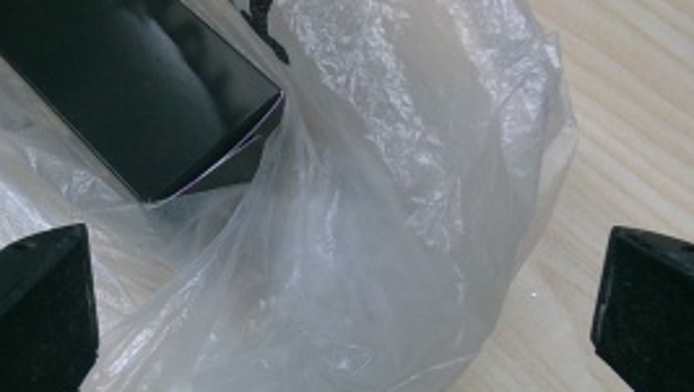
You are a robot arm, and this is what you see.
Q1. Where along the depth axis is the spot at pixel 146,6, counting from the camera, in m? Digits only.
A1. 0.175

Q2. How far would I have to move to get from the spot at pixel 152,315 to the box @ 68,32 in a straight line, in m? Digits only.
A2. 0.096

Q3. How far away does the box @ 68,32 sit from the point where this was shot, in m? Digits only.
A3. 0.172

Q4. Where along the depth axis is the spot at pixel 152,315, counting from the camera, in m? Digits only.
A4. 0.186

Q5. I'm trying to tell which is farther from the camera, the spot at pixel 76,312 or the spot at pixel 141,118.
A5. spot at pixel 141,118

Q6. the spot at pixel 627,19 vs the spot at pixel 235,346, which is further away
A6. spot at pixel 627,19

